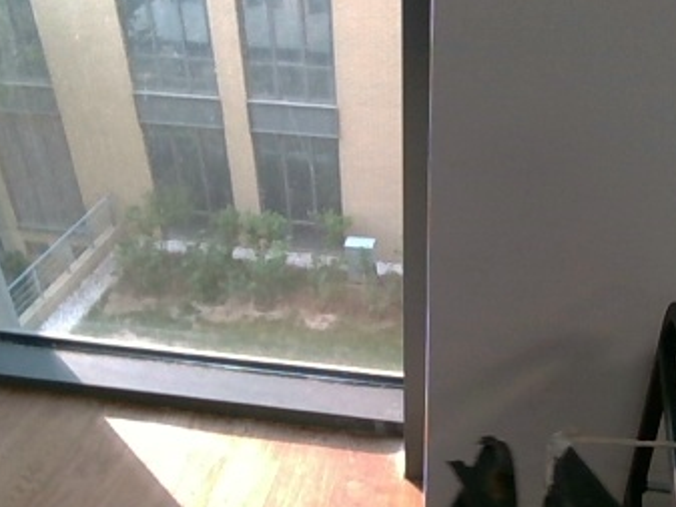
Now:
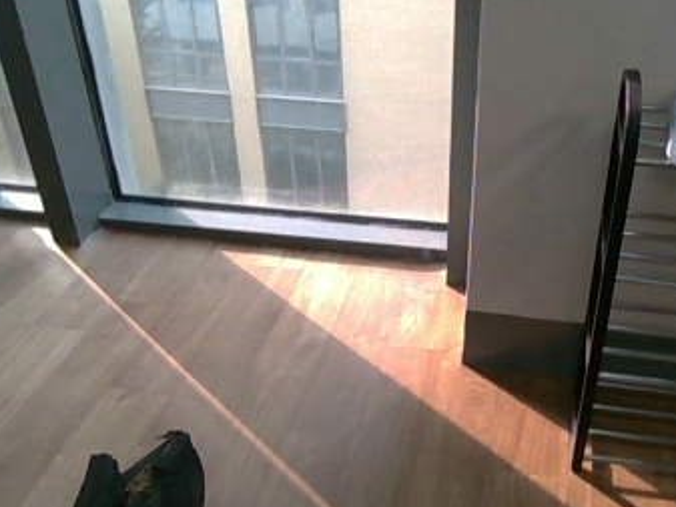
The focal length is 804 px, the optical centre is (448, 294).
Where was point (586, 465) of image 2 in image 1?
hidden
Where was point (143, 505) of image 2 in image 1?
on the gripper
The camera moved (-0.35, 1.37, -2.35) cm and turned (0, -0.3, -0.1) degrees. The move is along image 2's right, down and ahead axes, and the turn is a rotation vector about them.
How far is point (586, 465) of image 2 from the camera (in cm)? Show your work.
In image 1: hidden, so can't triangulate
Depth by eye ≈ 112.5 cm
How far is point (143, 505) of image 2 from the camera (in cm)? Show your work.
In image 1: it moves with the camera, so can't triangulate
Depth by eye ≈ 8.4 cm
